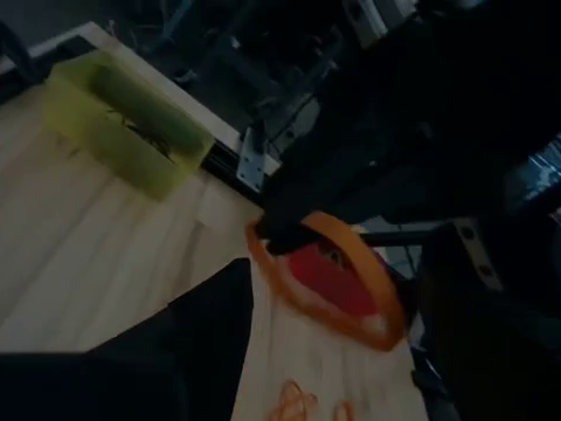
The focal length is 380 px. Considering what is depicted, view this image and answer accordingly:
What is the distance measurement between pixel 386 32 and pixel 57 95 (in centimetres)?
41.6

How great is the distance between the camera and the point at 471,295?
0.08 metres

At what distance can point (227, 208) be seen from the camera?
1.930ft

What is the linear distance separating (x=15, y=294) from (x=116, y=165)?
0.644ft

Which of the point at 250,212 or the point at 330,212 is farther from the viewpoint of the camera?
the point at 250,212

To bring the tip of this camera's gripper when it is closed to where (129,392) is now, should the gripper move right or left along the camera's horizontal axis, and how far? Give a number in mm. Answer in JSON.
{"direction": "left", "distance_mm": 36}

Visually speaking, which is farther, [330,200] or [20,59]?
[20,59]

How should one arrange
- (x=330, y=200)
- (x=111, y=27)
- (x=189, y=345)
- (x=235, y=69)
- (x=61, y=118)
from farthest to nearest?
(x=235, y=69), (x=111, y=27), (x=61, y=118), (x=330, y=200), (x=189, y=345)

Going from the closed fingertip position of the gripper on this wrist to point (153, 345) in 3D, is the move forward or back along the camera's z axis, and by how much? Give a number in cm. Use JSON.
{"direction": "back", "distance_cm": 4.7}

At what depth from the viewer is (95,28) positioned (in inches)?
25.61

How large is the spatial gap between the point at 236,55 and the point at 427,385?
2.50 metres

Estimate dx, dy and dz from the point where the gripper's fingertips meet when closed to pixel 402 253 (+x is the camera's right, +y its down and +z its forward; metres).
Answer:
(0.232, 0.067, 0.646)

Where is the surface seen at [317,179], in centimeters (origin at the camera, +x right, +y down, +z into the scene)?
(1.2, -1.0, 11.7)

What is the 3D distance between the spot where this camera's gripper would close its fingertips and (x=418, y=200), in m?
0.04

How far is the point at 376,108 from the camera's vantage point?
0.407ft

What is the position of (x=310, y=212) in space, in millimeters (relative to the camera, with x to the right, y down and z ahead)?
(9, 1, 116)

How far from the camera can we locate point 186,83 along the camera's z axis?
2521mm

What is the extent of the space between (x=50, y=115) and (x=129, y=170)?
101 mm

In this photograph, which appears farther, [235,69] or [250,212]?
[235,69]

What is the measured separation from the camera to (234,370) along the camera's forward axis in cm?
8.5

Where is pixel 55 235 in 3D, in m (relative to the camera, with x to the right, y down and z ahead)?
(-0.214, 0.024, 0.375)

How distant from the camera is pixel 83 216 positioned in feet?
1.34

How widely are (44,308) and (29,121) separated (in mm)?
230

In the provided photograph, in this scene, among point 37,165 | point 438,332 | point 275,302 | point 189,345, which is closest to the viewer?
point 189,345

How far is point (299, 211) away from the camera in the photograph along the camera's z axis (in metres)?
0.12

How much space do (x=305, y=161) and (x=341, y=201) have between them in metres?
0.02

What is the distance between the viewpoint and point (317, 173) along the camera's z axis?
118 mm
